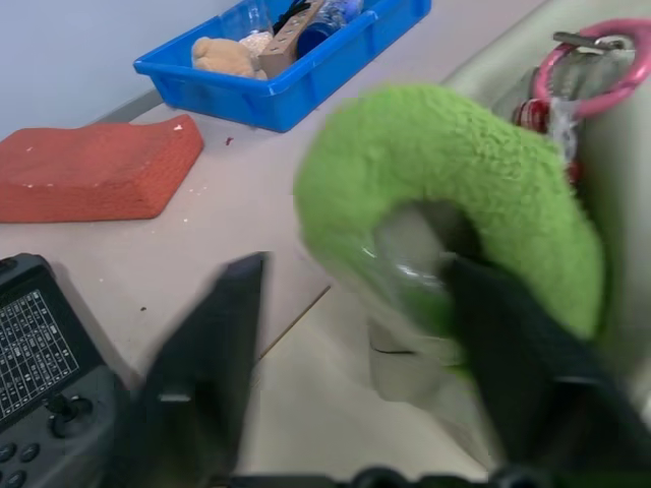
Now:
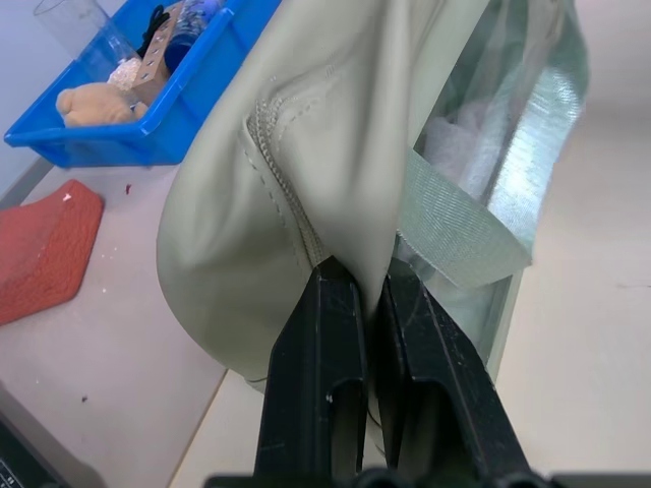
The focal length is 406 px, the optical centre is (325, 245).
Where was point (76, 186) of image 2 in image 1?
[188, 121]
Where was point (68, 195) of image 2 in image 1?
[179, 126]
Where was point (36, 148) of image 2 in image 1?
[156, 80]
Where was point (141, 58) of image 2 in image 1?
[274, 34]
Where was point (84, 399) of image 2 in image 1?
[143, 308]
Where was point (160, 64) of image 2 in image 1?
[291, 43]
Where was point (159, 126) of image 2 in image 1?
[284, 92]
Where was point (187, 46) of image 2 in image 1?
[325, 34]
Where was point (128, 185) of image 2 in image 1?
[230, 138]
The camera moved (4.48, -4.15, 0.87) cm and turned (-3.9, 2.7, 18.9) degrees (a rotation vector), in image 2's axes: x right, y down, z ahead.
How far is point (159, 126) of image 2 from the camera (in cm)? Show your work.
Match in image 1: (284, 92)
Lens distortion: small
Without the rotation = (284, 92) rotated by (3.9, -2.7, -18.9) degrees = (210, 84)
Parallax in x = 210 - 159 = 51 px
Pixels from centre = 210 - 325 = -115 px
Depth = (focal length · move right - pixels from centre · move ahead) / parallax = (406 · 4.48 - (-115) · 0.87) / 51 = (1818.88 - (-100.05)) / 51 = 1918.93 / 51 = 37.6 cm
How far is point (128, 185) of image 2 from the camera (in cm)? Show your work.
Match in image 1: (230, 138)
Lens distortion: small
Without the rotation = (230, 138) rotated by (3.9, -2.7, -18.9) degrees = (173, 148)
Parallax in x = 173 - 128 = 45 px
Pixels from centre = 173 - 325 = -152 px
Depth = (focal length · move right - pixels from centre · move ahead) / parallax = (406 · 4.48 - (-152) · 0.87) / 45 = (1818.88 - (-132.24)) / 45 = 1951.12 / 45 = 43.4 cm
